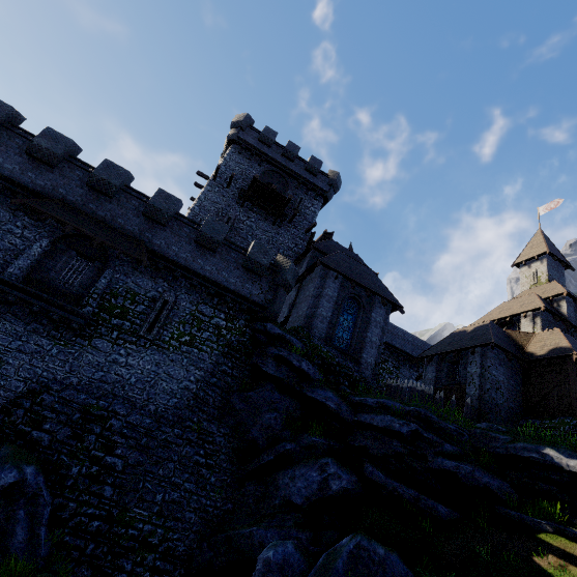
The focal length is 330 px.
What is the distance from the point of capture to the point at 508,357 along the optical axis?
70.2 feet

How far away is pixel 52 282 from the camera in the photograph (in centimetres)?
1625

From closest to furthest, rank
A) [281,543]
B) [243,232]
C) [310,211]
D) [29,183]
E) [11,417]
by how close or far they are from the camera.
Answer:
[281,543] < [11,417] < [29,183] < [243,232] < [310,211]

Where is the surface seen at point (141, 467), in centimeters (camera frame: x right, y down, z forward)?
(-627, 765, 1449)

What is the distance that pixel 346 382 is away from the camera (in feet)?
63.6

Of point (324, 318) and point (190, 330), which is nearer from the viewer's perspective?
point (190, 330)

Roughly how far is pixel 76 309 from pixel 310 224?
66.1 feet

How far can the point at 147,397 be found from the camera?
15852 millimetres

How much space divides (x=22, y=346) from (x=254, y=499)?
1207 cm

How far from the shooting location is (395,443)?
14621mm

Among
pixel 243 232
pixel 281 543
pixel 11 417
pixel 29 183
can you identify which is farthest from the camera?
pixel 243 232

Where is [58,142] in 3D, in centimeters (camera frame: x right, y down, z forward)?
(-1174, -749, 1721)

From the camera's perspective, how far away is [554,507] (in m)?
12.1

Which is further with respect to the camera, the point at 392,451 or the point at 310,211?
the point at 310,211

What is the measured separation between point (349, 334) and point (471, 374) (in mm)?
8638

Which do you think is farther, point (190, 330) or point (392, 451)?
point (190, 330)

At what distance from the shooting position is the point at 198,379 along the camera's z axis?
55.6 feet

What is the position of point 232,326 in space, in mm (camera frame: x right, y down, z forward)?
(-3080, 2109, 18544)

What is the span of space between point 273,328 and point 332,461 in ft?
23.2

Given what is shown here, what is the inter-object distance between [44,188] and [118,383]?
10366 millimetres

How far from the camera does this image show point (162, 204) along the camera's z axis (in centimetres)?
1830

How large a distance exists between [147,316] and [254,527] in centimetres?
1054

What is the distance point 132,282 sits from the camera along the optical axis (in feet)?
56.7
